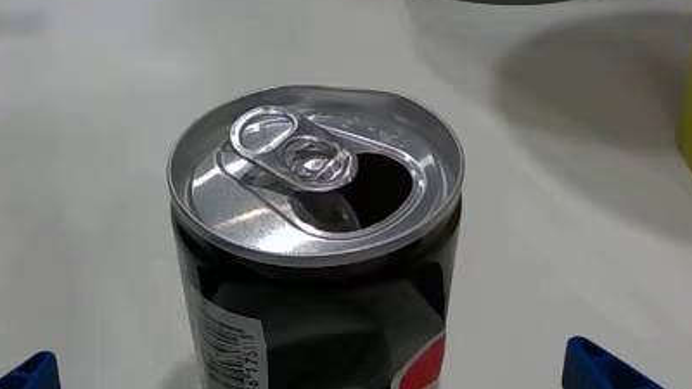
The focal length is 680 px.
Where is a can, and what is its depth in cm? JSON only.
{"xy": [315, 265], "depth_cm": 10.0}
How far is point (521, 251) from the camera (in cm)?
24.3
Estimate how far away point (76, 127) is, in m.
0.319
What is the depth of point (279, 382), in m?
0.117
